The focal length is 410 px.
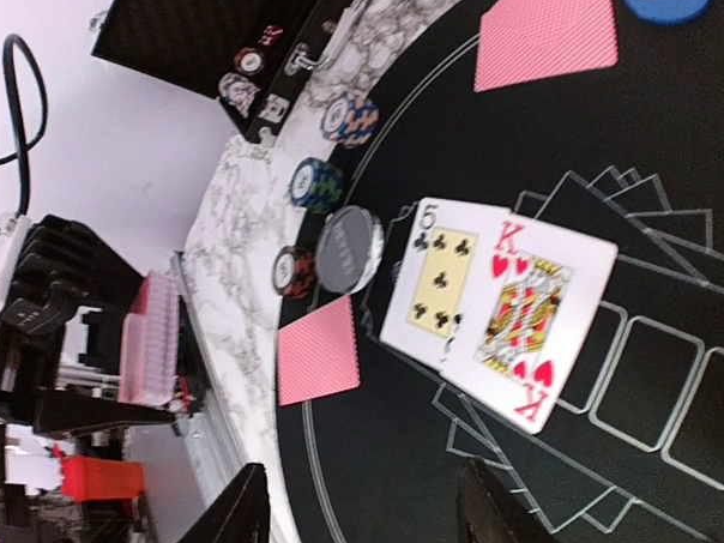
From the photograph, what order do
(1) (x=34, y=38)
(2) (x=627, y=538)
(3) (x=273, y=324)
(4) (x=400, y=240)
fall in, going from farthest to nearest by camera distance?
(1) (x=34, y=38) → (3) (x=273, y=324) → (4) (x=400, y=240) → (2) (x=627, y=538)

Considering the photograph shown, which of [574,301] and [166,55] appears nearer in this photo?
[574,301]

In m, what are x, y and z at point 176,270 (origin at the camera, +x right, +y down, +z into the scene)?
(-0.304, -0.002, 0.634)

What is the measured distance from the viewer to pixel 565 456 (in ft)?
0.487

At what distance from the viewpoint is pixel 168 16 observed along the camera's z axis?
1.514ft

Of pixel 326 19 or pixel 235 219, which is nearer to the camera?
pixel 326 19

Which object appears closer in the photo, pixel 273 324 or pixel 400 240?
pixel 400 240

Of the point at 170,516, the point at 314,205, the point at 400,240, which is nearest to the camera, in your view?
the point at 400,240

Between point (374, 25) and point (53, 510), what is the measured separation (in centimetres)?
355.3

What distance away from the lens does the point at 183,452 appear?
48.3cm

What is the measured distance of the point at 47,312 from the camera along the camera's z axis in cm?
10.9

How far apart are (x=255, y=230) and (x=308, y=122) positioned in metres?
0.124

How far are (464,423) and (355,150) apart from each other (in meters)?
0.210

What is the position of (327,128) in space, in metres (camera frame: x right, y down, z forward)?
(-0.026, -0.107, 0.298)

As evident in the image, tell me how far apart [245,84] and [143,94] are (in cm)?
18.3

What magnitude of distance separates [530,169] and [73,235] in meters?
0.200

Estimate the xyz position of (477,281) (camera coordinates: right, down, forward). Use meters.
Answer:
(0.058, 0.005, 0.202)

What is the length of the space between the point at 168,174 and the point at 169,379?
21.00 inches

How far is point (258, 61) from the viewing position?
1.642 ft

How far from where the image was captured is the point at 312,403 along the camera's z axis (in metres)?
0.286

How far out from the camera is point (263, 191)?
42.6 centimetres

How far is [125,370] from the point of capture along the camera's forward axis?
0.667ft

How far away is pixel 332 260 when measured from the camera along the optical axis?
0.939 feet
